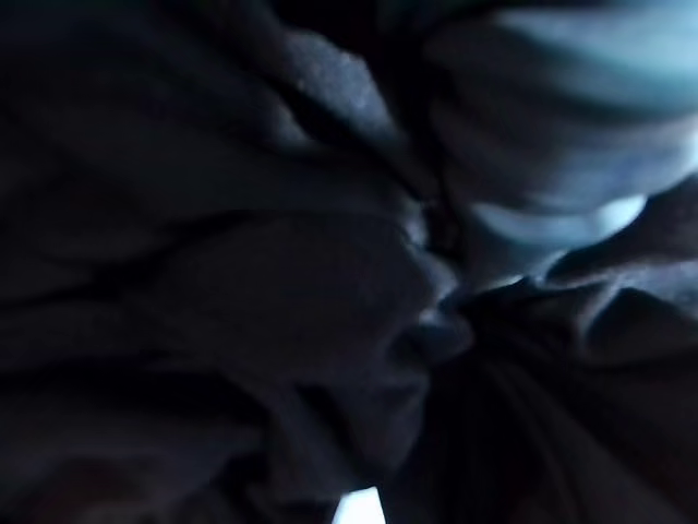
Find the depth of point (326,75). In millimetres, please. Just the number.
63

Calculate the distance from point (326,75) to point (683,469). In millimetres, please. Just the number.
108

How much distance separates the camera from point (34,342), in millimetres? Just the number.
65

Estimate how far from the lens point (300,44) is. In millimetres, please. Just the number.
61

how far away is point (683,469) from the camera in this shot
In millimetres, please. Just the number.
72

